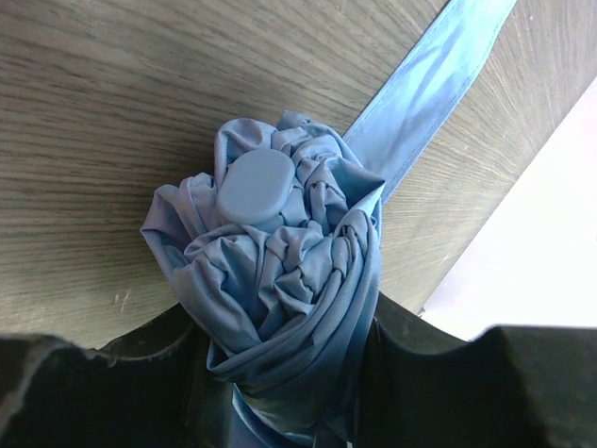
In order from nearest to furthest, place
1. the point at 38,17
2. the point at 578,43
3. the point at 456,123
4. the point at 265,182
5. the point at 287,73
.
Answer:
the point at 38,17, the point at 265,182, the point at 287,73, the point at 456,123, the point at 578,43

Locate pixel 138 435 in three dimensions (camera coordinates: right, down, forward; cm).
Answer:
(-2.3, 3.0, 5.2)

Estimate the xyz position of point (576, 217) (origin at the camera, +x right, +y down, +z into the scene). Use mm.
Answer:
(431, -10, 567)

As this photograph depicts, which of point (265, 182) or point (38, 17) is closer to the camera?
point (38, 17)

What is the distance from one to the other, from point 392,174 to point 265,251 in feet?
0.439

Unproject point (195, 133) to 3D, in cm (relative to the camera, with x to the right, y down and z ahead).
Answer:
(-2.8, -2.5, 10.1)

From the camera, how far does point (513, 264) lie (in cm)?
62.0

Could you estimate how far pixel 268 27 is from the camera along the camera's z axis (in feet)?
0.319

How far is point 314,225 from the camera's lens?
87mm

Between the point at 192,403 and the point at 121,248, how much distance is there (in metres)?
0.056

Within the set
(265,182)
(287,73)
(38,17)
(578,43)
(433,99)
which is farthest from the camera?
(578,43)

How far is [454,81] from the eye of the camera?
190mm

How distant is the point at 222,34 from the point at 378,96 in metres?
0.082

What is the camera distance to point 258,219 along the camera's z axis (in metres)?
0.081

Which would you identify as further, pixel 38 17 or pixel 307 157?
pixel 307 157

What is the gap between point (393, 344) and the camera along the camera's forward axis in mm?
68

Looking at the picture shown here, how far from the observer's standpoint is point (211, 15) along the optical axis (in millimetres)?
85

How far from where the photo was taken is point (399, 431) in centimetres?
6.2

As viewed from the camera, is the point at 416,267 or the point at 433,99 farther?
the point at 416,267

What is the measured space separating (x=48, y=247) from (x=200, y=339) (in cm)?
4.6

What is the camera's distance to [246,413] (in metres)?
0.104

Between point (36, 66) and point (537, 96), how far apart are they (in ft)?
1.317
